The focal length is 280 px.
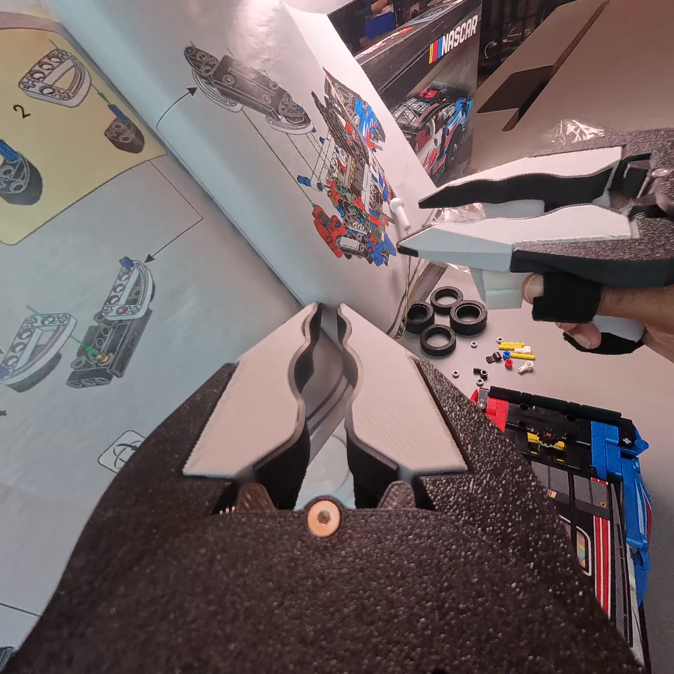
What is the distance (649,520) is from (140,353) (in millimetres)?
315

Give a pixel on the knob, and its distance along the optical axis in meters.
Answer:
[399, 215], 0.199 meters

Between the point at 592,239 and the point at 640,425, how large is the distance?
0.788ft

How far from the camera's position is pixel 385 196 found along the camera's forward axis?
0.638 feet

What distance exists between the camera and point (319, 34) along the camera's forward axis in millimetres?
222

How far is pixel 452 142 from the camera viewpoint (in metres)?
0.444

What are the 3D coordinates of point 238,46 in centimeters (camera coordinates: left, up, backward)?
(4.3, 12.8, -12.4)

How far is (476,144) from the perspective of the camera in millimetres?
595

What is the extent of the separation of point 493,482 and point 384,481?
0.025 m

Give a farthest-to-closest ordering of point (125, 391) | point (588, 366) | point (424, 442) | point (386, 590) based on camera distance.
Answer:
point (588, 366) > point (125, 391) > point (424, 442) > point (386, 590)

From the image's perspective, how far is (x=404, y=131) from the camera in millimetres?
375

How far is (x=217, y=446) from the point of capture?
2.70 inches

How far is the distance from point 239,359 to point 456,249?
0.122 m

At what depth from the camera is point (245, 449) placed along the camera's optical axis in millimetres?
68

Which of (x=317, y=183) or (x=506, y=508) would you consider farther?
(x=317, y=183)

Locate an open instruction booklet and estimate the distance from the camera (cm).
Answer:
(226, 204), 12.9 cm

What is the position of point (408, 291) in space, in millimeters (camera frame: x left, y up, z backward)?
(-50, 32, -197)

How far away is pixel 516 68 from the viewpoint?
788mm

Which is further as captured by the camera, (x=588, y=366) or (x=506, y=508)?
(x=588, y=366)
